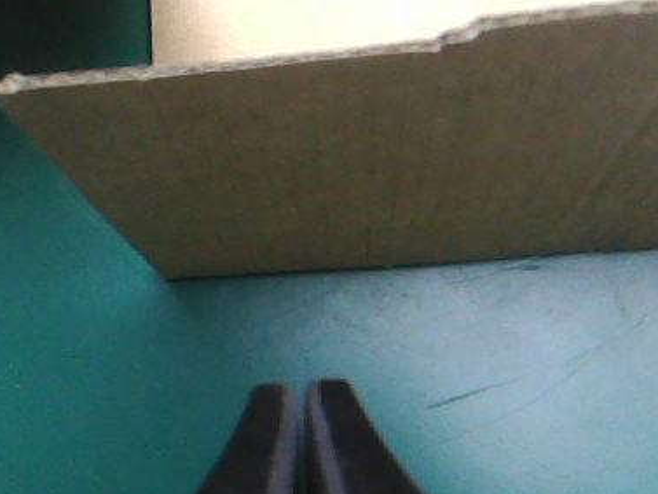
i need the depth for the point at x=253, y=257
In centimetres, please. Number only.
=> 19
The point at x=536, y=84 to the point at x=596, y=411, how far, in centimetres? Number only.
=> 10
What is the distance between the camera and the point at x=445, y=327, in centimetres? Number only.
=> 20
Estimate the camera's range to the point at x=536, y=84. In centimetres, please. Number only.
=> 11
